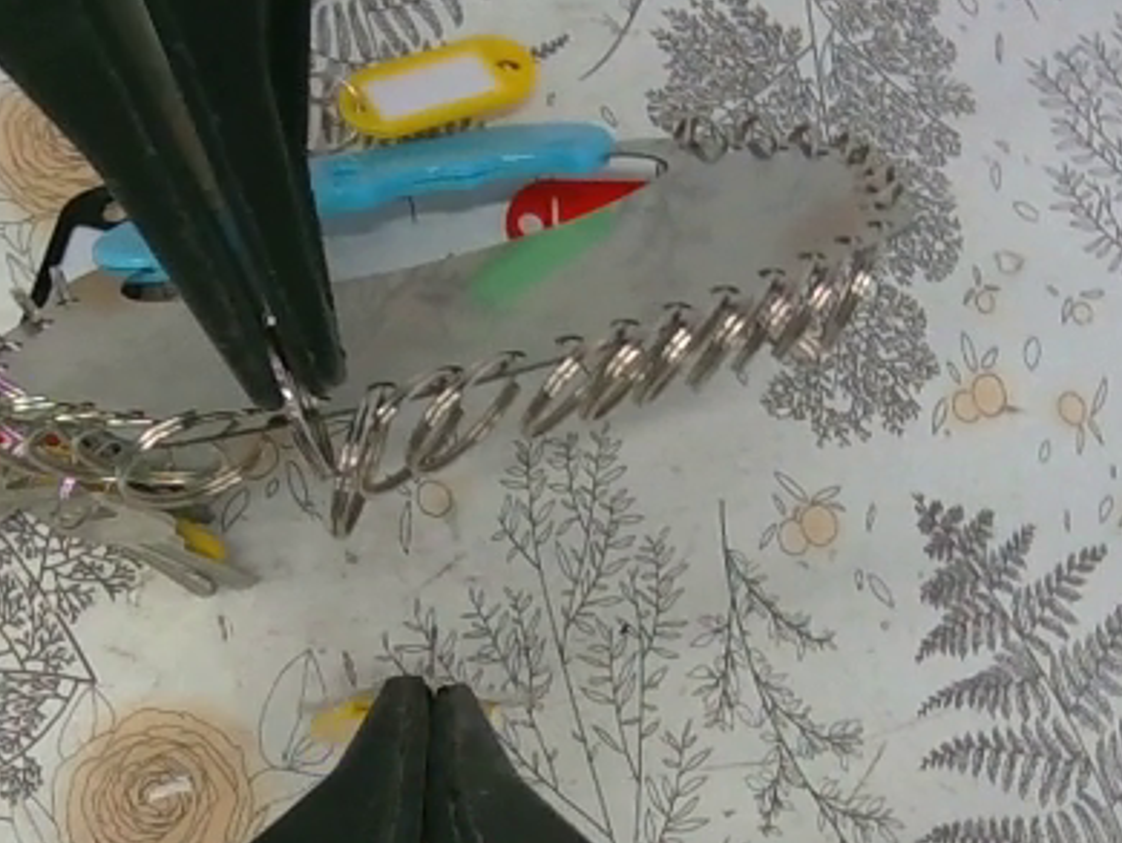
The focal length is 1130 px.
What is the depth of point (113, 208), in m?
0.25
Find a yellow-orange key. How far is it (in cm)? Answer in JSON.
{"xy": [430, 90], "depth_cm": 26.0}
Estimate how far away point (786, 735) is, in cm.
26.0
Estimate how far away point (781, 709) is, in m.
0.26
